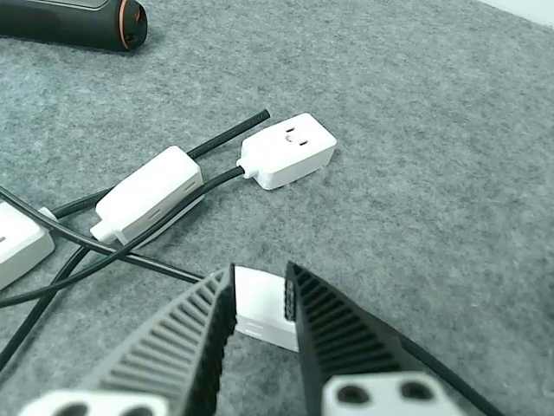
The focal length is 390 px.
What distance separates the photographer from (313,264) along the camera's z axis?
196mm

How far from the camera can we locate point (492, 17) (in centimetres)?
34.6

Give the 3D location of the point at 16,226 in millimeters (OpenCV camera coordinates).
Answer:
(-112, 8, 169)

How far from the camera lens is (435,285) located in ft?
0.651

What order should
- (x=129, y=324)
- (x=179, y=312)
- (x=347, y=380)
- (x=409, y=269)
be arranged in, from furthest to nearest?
(x=409, y=269) → (x=129, y=324) → (x=179, y=312) → (x=347, y=380)

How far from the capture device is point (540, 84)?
0.303 metres

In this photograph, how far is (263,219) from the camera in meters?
0.206

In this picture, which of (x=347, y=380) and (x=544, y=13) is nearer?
(x=347, y=380)

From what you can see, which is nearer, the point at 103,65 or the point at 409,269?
the point at 409,269

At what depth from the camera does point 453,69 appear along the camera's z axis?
0.297m

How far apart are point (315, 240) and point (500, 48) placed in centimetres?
25.2

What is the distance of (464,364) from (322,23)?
0.842 ft

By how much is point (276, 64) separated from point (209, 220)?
13.5cm

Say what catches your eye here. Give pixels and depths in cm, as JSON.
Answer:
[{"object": "white socket block", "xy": [260, 316], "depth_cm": 15.2}]

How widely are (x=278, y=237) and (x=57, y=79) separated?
171 millimetres

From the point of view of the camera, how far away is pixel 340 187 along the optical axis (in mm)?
223

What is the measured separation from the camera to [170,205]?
0.591 ft

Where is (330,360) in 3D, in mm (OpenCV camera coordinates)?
(12, 33, 86)
